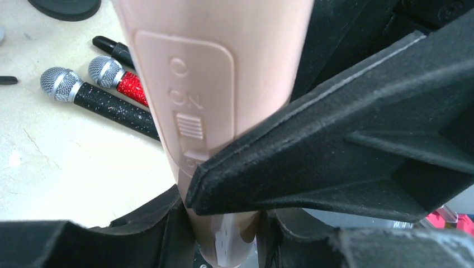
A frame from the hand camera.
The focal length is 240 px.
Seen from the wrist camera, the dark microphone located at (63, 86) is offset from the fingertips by 0.247 metres to the left.
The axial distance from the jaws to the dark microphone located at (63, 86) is 0.201 metres.
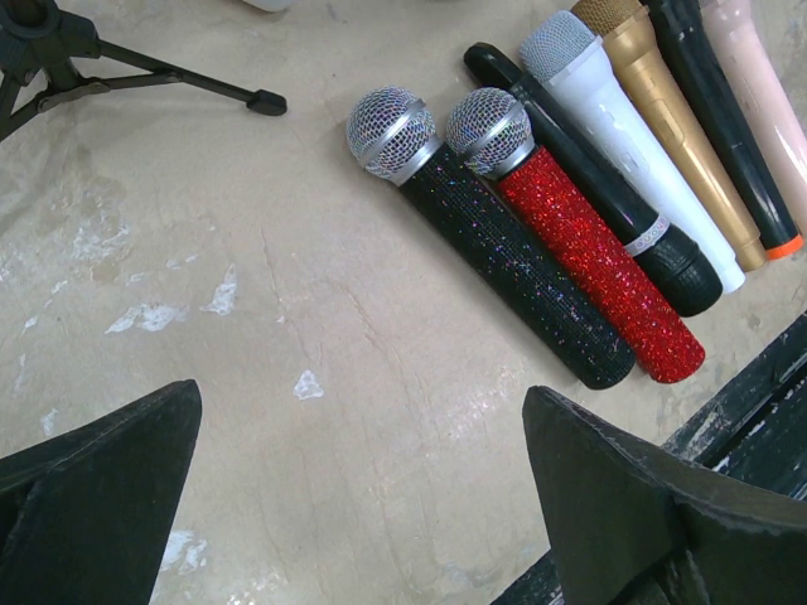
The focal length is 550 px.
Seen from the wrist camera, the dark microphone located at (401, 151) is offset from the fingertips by 0.015 metres to the right.
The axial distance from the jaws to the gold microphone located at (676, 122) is 0.270 metres.
